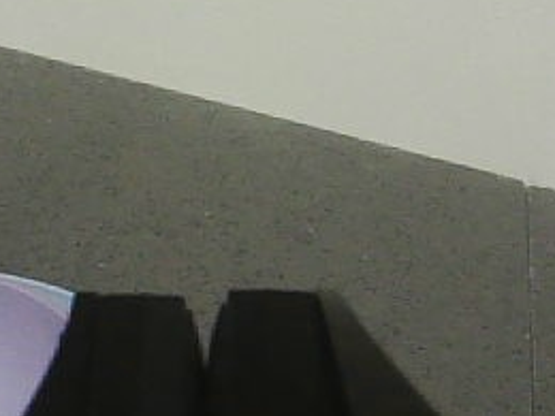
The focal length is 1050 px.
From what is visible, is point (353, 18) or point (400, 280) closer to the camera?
point (400, 280)

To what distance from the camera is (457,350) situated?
0.541 metres

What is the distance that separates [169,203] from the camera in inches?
23.82

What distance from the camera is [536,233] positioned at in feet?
2.139

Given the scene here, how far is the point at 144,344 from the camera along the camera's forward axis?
10.4cm

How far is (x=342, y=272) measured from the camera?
58.0 cm

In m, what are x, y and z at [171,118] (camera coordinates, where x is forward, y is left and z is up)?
(0.692, 0.069, 0.059)

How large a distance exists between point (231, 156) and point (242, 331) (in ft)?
1.822

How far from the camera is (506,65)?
670 mm

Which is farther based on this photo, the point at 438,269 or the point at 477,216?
the point at 477,216

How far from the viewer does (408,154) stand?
0.707 m

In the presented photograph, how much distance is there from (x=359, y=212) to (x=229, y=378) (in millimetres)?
536

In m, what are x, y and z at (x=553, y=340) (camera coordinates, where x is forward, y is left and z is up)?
(0.565, -0.140, -0.066)

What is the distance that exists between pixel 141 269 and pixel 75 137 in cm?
13.8

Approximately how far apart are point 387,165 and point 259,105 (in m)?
0.098

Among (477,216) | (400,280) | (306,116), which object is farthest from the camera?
(306,116)

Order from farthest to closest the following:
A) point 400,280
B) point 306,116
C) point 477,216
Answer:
point 306,116 → point 477,216 → point 400,280

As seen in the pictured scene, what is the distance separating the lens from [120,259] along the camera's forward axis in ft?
1.810

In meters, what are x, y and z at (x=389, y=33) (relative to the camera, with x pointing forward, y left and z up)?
(0.676, -0.072, 0.112)

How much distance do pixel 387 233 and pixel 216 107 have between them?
0.163 m

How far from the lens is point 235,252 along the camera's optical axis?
1.885 ft

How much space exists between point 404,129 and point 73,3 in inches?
9.48

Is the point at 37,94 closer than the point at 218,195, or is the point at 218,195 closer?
the point at 218,195
